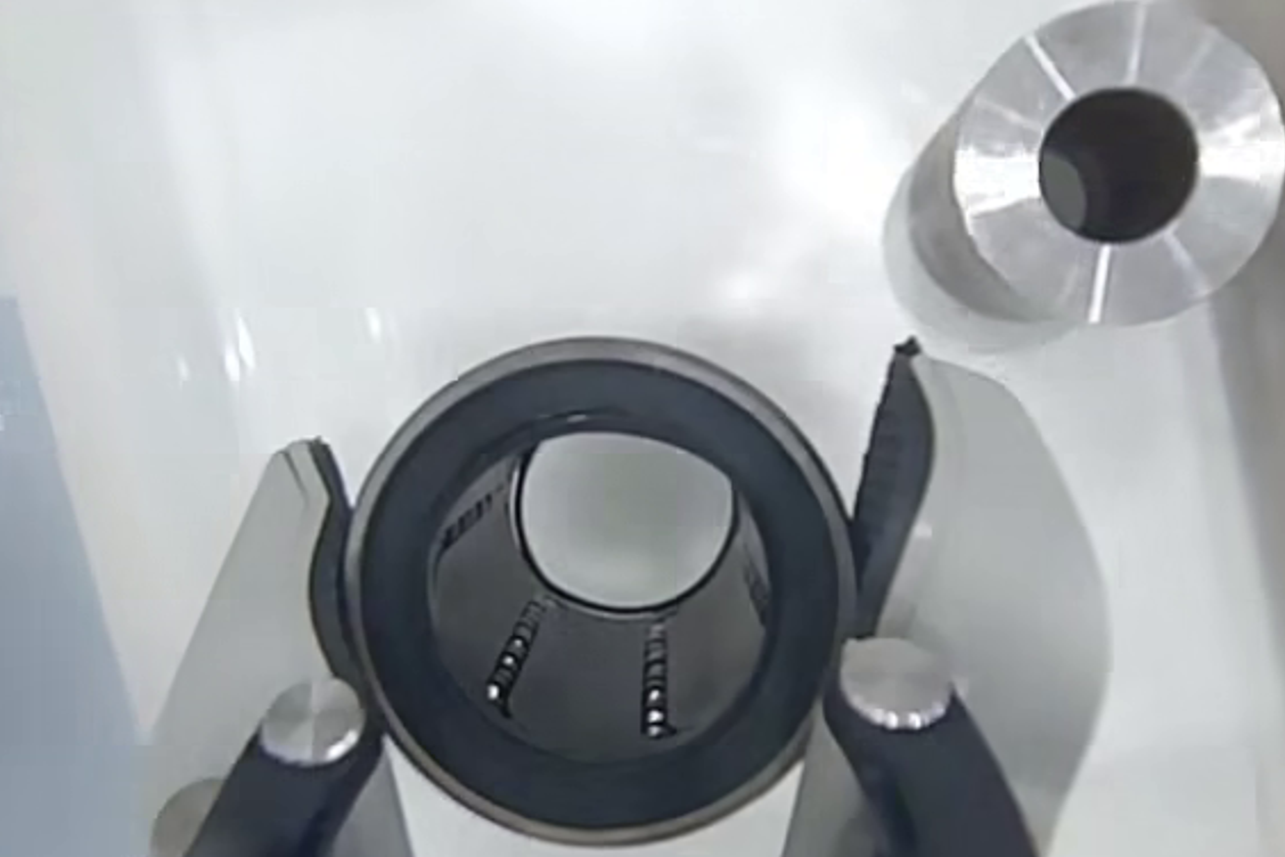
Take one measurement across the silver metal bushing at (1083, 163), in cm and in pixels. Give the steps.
Real size ≈ 3.8 cm
Edge pixels: (981, 78), (1224, 282)
Apparent size = sqrt((1224 - 981)^2 + (282 - 78)^2) = 317 px
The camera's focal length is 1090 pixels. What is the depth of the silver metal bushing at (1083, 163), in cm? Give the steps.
Depth = focal length * real size / apparent size = 1090 * 3.8 / 317 = 13.1 cm
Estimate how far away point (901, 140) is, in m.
0.18
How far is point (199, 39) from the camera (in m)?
0.20
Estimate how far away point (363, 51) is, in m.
0.19
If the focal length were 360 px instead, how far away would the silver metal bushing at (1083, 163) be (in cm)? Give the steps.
Depth = focal length * real size / apparent size = 360 * 3.8 / 317 = 4.3 cm
